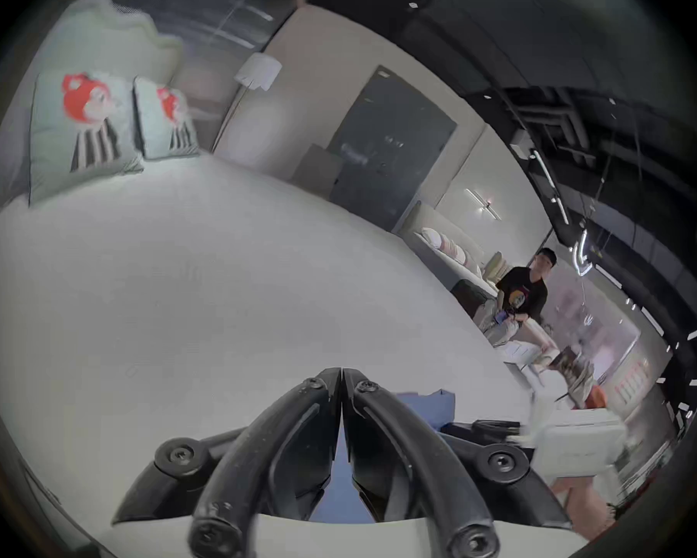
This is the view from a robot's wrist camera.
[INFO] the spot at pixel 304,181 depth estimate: 1835 mm.
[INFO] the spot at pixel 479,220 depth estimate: 3450 mm.
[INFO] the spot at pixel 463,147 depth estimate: 2696 mm.
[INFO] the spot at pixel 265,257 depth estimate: 429 mm.
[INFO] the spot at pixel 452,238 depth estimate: 3272 mm.
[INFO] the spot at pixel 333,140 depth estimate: 2412 mm.
